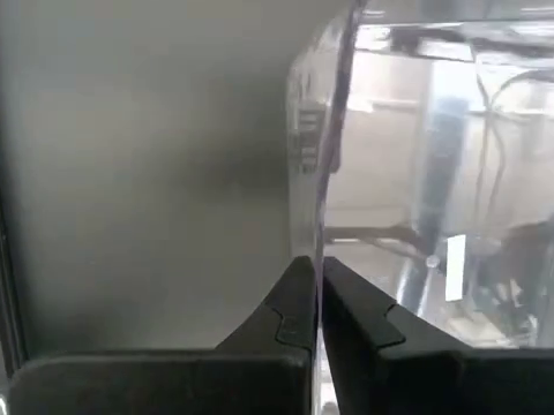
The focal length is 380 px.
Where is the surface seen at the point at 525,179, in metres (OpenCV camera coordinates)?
(0.128, -0.015, 0.189)

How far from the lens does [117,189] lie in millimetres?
174

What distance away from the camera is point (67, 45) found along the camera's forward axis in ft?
0.512

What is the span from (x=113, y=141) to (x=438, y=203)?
6.21 inches

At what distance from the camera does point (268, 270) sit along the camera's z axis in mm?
193

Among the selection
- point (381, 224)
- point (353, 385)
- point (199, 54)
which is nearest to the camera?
point (353, 385)

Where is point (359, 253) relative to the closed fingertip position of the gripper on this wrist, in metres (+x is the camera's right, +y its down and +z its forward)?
(0.030, 0.003, 0.080)

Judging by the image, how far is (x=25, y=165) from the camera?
0.168 meters

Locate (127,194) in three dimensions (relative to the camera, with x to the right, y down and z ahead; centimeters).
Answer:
(-6.9, -0.6, 17.5)

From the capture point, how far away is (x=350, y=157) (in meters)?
0.179

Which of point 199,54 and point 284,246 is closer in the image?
point 199,54

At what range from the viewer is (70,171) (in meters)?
0.170

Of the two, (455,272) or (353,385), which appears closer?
(353,385)

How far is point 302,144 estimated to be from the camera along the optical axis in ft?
0.581

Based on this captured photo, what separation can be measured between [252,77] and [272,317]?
12.4 centimetres

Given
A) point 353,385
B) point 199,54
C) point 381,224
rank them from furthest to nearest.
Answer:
point 381,224, point 199,54, point 353,385

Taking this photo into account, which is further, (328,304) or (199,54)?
(199,54)

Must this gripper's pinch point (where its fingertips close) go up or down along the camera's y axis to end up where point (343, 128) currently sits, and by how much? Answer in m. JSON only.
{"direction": "up", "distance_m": 0.058}

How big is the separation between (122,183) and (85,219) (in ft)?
0.084

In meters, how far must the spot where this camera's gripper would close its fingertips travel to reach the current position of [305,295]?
0.030

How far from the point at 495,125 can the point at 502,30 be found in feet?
0.142

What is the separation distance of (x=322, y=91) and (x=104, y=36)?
0.096 m

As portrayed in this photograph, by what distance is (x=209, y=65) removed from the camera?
0.162m

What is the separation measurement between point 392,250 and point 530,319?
96 millimetres

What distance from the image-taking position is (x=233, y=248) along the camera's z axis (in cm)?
18.8

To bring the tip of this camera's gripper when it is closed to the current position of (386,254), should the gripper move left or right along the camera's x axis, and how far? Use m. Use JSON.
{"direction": "right", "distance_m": 0.044}

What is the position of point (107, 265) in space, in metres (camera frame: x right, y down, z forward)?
(-0.084, 0.029, 0.186)
